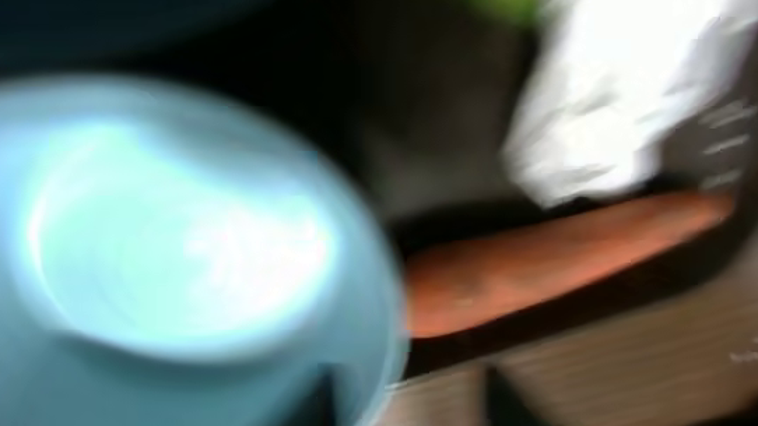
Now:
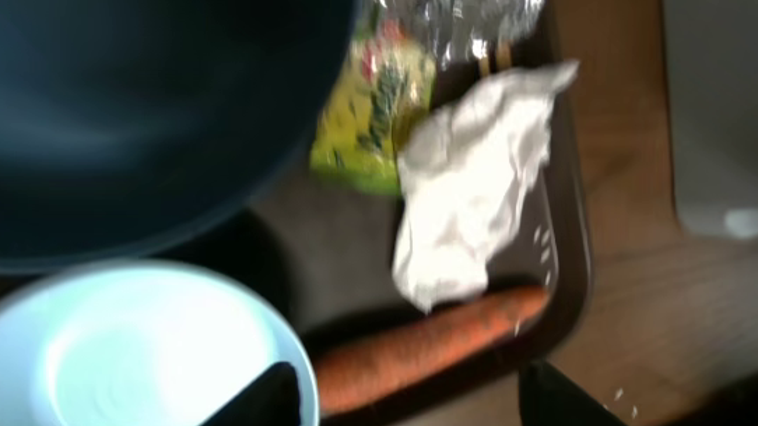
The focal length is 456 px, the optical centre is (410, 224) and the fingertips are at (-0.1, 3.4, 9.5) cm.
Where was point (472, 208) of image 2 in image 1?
[642, 59]
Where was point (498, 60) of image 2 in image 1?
out of view
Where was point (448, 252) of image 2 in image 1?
[595, 122]
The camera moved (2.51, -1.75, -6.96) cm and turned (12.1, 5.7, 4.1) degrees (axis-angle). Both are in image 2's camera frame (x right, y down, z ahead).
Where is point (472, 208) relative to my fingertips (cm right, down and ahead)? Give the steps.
In image 1: (642, 59)
Lens distortion: small
Corrected for the turn = (642, 59) rotated by (-12.1, -5.7, -4.1) degrees = (569, 153)
Shift in x = 569 − 472 = 97 px
Pixels from centre = 569 − 410 = 159 px
Depth = (focal length × move right − pixels from centre × move ahead) / shift = (456 × 2.51 − 159 × (-6.96)) / 97 = (1144.56 − (-1106.64)) / 97 = 2251.2 / 97 = 23.2 cm
Right of the camera = (x − centre x) × depth / focal length = (472 − 410) × 23.2 / 456 = 3.2 cm
Down from the camera = (y − centre y) × depth / focal length = (208 − 224) × 23.2 / 456 = -0.8 cm
From the fingertips = (right, down, depth) − fingertips = (3.2, -0.8, 23.2) − (-0.1, 3.4, 9.5) = (3.3, -4.2, 13.7) cm
Between the fingers? no
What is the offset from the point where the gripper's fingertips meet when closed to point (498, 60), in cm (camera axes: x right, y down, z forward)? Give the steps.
In image 1: out of view, so can't triangulate
Depth ≈ 22.4 cm
Right of the camera = (x − centre x) × depth / focal length = (498 − 410) × 22.4 / 456 = 4.3 cm
Down from the camera = (y − centre y) × depth / focal length = (60 − 224) × 22.4 / 456 = -8.1 cm
From the fingertips = (right, down, depth) − fingertips = (4.3, -8.1, 22.4) − (-0.1, 3.4, 9.5) = (4.4, -11.5, 12.9) cm
Between the fingers? no
